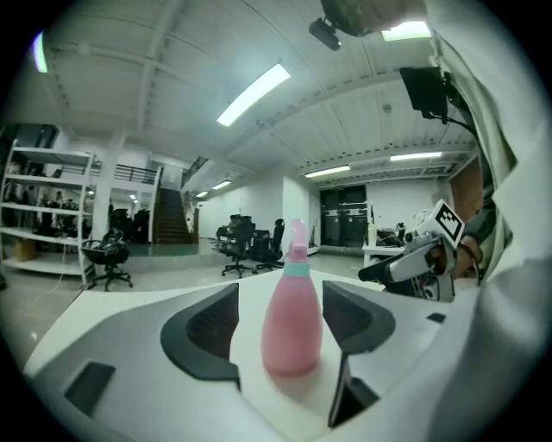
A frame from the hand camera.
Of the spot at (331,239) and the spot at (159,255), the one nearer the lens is the spot at (159,255).
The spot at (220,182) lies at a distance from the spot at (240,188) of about 0.90 m.
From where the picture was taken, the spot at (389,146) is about 2.26 m away.
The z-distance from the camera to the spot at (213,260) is 2.76 m.
